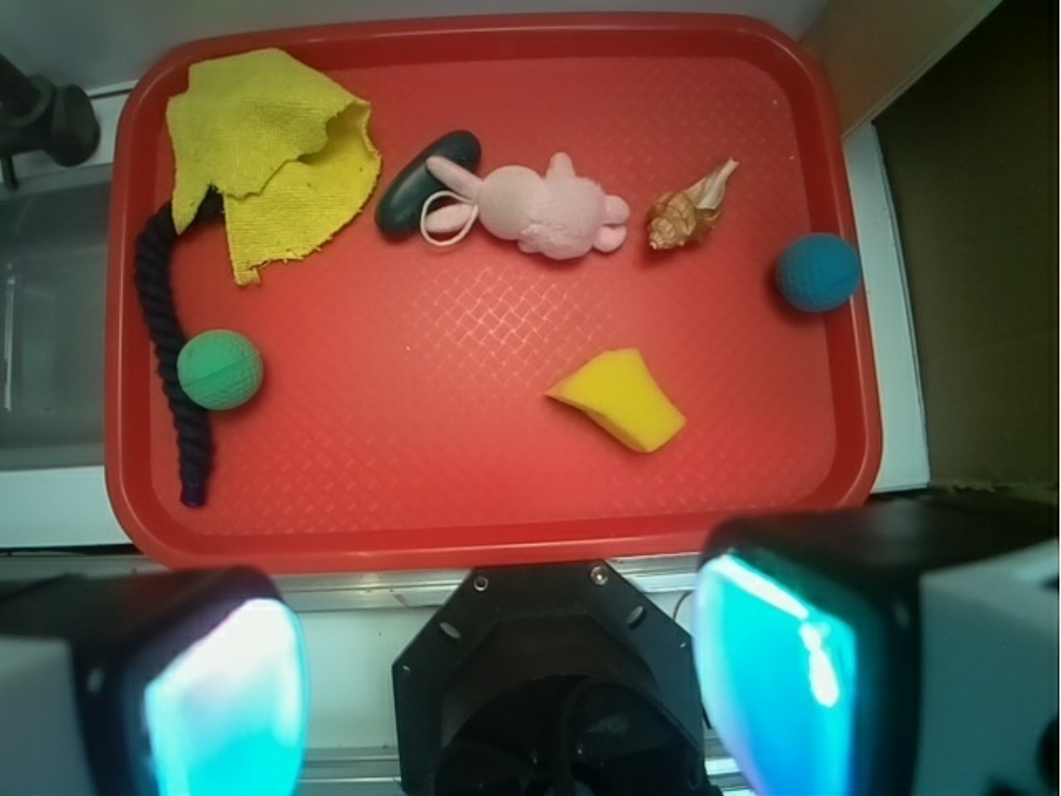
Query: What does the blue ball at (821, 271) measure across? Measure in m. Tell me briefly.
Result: A grasp on the blue ball at (821, 271) requires a jaw opening of about 0.041 meters.
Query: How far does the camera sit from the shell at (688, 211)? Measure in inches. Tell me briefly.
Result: Along the camera's viewing axis, the shell at (688, 211) is 10.5 inches out.
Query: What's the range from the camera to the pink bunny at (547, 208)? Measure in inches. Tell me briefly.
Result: The distance between the lens and the pink bunny at (547, 208) is 10.3 inches.
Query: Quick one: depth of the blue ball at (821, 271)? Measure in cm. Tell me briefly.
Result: In this image, the depth of the blue ball at (821, 271) is roughly 26.3 centimeters.
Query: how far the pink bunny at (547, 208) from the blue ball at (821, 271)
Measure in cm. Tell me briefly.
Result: Between the pink bunny at (547, 208) and the blue ball at (821, 271), the distance is 13.8 centimeters.
